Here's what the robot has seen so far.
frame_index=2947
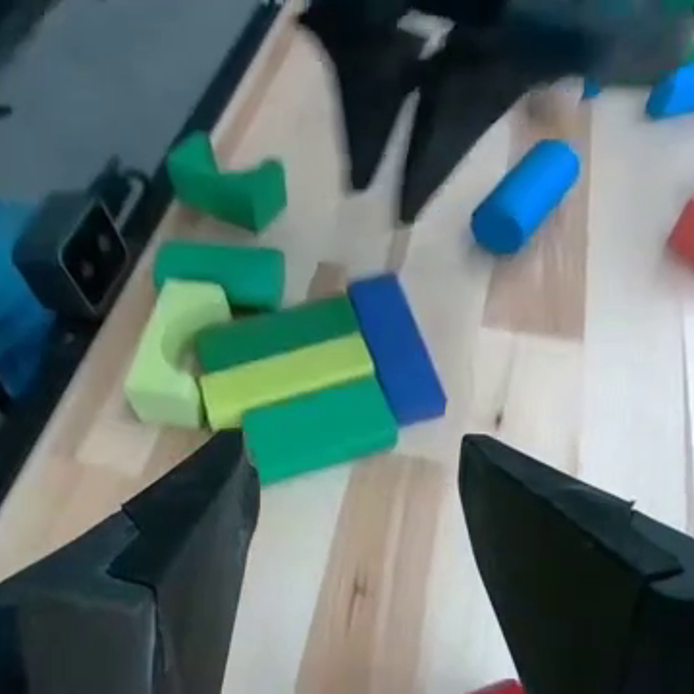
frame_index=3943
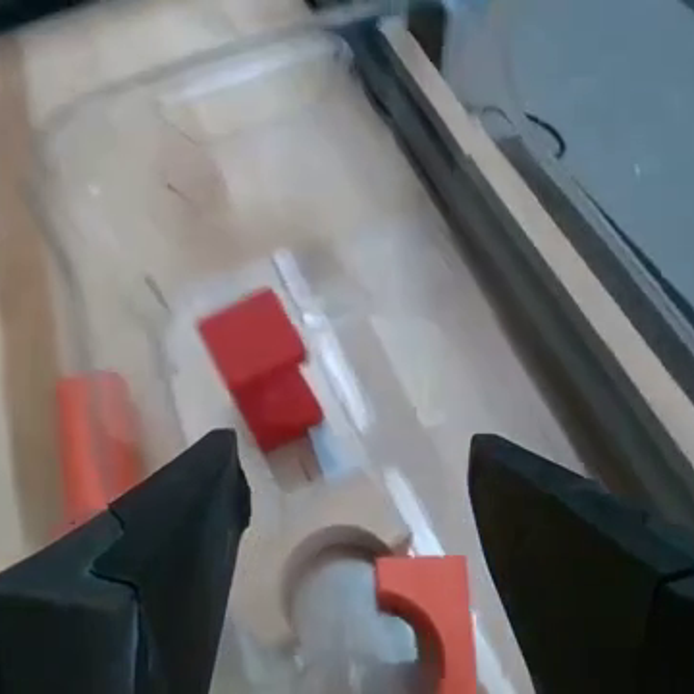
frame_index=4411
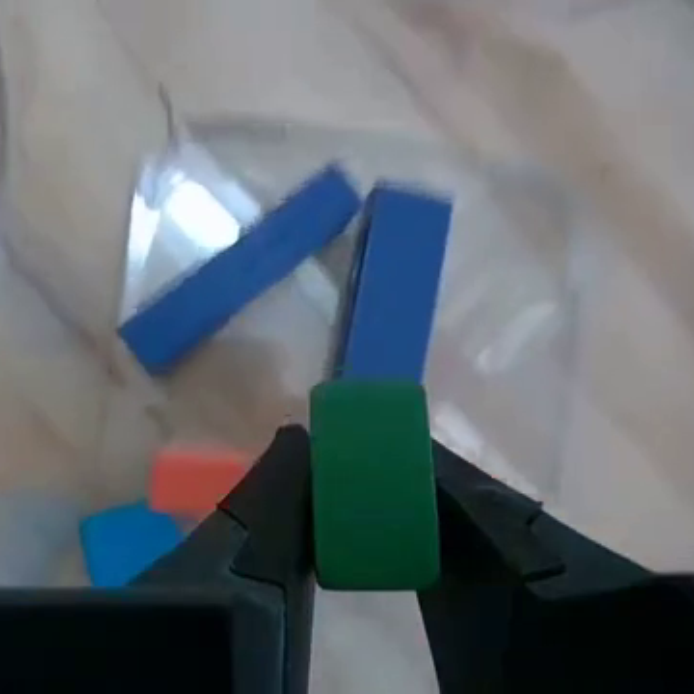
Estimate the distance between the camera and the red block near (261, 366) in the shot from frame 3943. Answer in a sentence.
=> It's about 0.207 m away.
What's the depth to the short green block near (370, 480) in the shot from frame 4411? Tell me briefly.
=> 0.079 m.
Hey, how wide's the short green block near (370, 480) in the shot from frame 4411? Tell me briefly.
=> Probably around 0.015 m.
